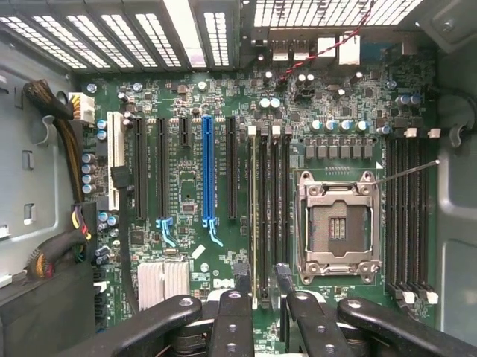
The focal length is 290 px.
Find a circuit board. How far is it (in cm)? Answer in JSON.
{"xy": [337, 155], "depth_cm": 26.5}
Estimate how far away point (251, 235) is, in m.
0.254
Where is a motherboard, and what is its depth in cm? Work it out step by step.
Location: (257, 206)
Opposite edges: (98, 219), (435, 193)
Apparent size = √((435 - 98)² + (219 - 193)²) = 338 px
Real size ≈ 30.8 cm
Distance from the camera = focal length · real size / apparent size = 290 · 30.8 / 338 = 26.4 cm
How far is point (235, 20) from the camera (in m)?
0.180
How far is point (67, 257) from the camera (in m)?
0.243
